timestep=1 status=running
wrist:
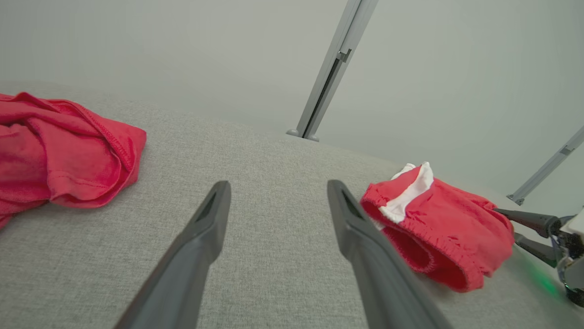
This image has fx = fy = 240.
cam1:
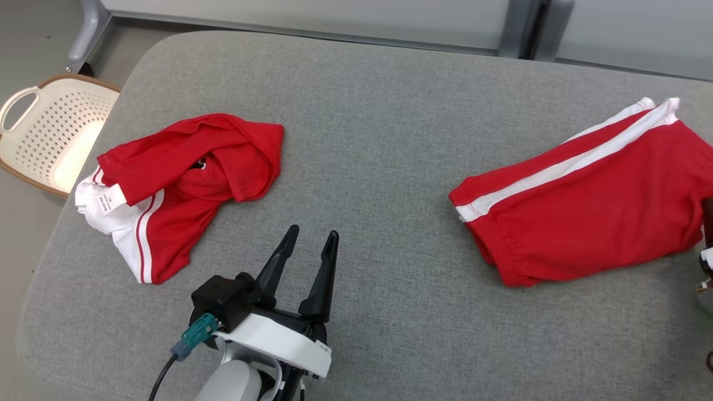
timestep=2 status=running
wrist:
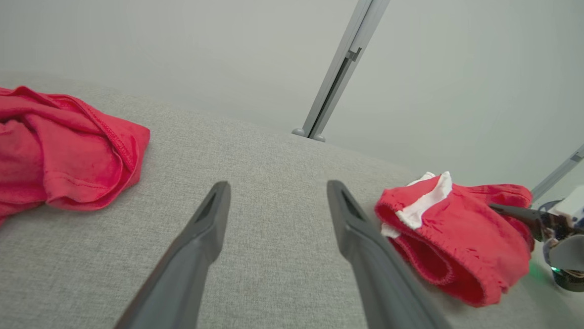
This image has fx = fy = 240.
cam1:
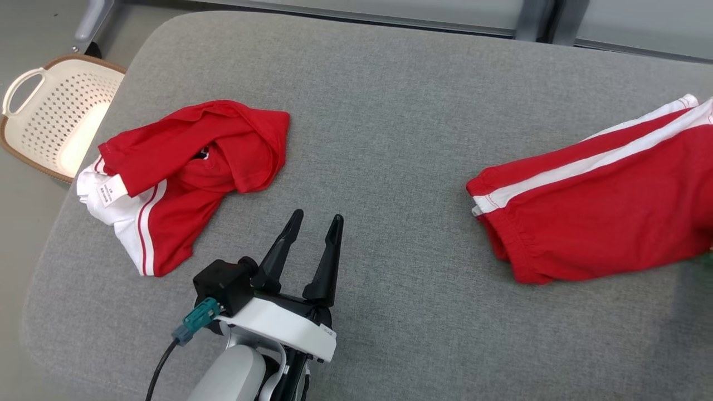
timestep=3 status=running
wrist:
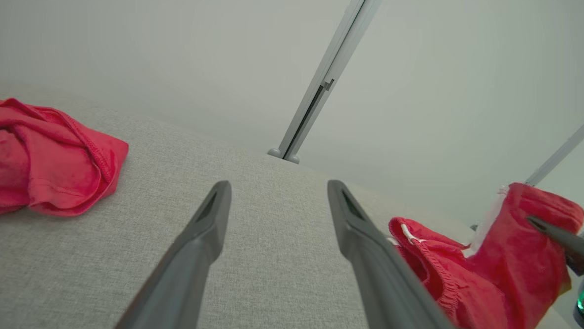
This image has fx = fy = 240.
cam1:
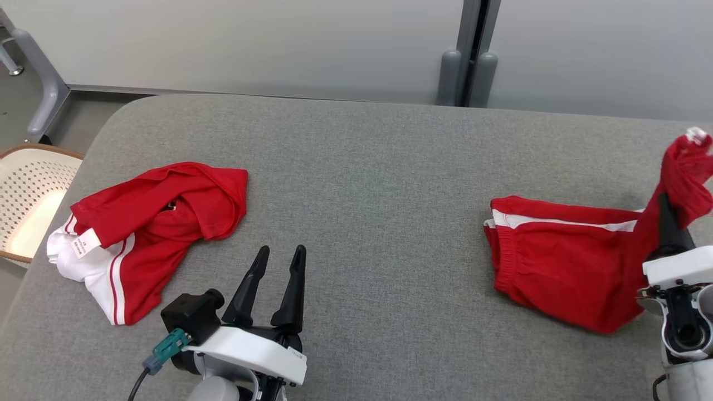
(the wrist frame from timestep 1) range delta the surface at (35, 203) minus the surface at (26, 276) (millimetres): 23
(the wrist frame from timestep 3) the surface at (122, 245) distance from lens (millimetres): 179
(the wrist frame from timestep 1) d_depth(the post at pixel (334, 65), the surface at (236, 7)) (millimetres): 125
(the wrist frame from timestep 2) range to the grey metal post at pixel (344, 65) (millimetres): 671
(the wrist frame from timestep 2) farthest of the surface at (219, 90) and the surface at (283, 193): surface at (219, 90)
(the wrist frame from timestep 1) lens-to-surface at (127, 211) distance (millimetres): 183
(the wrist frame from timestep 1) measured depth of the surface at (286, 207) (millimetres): 247
